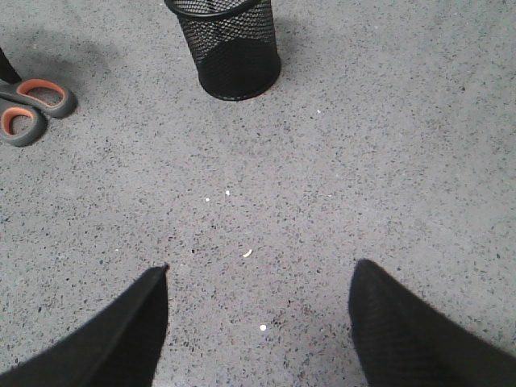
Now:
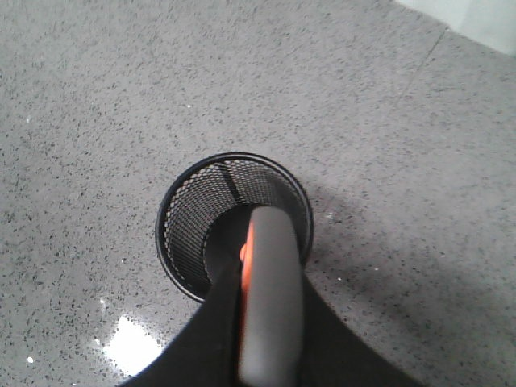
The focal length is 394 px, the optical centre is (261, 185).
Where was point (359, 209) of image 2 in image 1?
[309, 22]
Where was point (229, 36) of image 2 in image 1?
out of view
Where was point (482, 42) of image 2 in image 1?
out of view
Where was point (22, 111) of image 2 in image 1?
[29, 42]
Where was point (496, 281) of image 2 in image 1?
[418, 30]
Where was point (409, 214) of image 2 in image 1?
[345, 14]
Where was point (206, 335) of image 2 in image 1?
on the gripper
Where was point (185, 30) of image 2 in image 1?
out of view
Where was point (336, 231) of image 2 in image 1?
[296, 39]
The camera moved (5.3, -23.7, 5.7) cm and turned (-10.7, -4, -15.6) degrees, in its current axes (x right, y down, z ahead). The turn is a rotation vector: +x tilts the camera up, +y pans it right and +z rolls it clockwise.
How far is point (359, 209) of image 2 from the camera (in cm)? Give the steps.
In image 1: (309, 22)
Lens distortion: small
With the camera's turn undone = (309, 22) rotated by (10.7, 4, 15.6) degrees = (401, -49)
Shift in y = -49 - 209 = -258 px
Pixels from centre = -49 - 185 = -234 px
Depth = (focal length * move down - pixels from centre * move ahead) / shift = (394 * (-23.7) - (-234) * 5.7) / (-258) = (-9337.8 - (-1333.8)) / (-258) = -8004 / (-258) = 31.0 cm
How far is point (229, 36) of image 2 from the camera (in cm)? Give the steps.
In image 1: out of view, so can't triangulate
Depth by eye: about 38.3 cm
